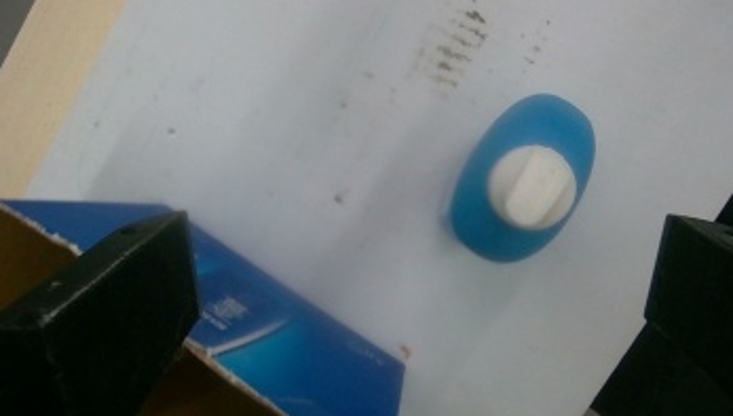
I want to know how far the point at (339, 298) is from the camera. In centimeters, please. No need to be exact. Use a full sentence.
In camera coordinates, the point at (339, 298) has a depth of 38cm.

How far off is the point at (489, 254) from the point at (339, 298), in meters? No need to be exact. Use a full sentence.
The 3D distance between the point at (339, 298) and the point at (489, 254) comes to 0.19m.

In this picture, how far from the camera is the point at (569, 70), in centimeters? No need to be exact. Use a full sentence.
The estimated depth of the point at (569, 70) from the camera is 35cm.

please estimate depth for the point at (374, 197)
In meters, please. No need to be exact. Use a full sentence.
The point at (374, 197) lies at roughly 0.37m from the camera.

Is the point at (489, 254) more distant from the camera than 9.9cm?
Yep

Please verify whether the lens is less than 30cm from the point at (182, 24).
Nope

